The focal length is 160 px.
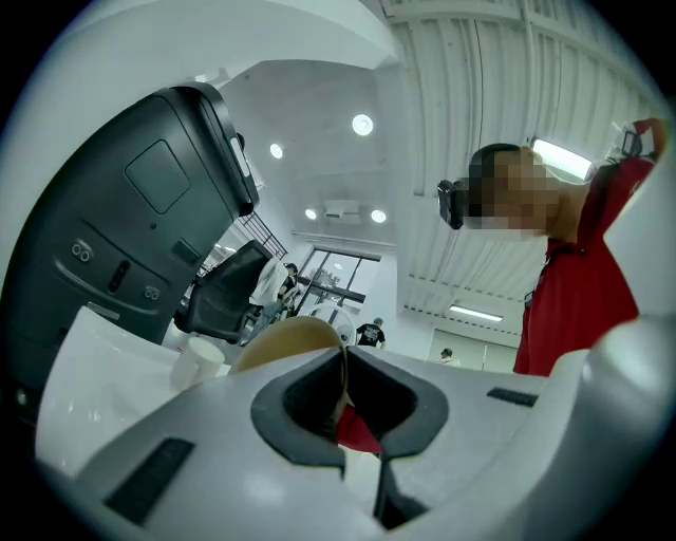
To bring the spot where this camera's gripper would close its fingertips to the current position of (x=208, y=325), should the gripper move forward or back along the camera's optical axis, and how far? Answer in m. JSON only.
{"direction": "forward", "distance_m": 0.570}

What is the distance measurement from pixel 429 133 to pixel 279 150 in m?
4.463

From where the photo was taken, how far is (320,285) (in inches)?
228.34

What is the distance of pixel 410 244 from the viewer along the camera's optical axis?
97.16 inches

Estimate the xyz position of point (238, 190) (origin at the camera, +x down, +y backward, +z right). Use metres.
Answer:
(-0.265, -0.460, -0.343)

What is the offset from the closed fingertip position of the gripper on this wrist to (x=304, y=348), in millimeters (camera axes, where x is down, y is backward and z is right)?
(16, -18, -38)

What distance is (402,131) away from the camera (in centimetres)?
128.3

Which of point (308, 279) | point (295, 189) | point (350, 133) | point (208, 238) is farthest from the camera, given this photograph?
point (308, 279)

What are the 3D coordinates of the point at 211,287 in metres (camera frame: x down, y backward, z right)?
(0.102, -0.704, -0.666)

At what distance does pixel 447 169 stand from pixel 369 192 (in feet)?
9.137

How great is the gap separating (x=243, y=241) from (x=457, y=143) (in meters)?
5.951

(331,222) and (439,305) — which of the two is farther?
(331,222)

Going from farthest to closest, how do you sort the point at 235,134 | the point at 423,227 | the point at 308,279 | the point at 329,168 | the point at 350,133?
the point at 308,279 > the point at 329,168 > the point at 350,133 > the point at 423,227 > the point at 235,134

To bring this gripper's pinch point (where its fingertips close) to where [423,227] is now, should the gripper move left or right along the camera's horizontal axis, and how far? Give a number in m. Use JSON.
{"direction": "right", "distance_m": 1.203}

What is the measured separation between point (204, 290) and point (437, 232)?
2.575m

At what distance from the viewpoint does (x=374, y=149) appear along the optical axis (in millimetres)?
2994

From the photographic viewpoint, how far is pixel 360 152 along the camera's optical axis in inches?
125.53

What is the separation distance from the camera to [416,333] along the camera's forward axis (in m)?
3.808

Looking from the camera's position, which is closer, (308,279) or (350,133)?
(350,133)

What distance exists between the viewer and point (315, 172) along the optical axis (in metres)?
4.185

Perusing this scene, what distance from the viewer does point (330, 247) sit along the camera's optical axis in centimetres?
645.9

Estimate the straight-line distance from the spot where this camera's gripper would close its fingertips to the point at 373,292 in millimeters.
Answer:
4736

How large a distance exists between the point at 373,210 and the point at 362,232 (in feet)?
3.296

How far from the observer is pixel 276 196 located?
5666 millimetres

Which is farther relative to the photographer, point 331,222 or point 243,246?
point 331,222

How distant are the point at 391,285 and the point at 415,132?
3.965 meters

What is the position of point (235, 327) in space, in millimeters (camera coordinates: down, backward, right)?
(387, -911, -687)
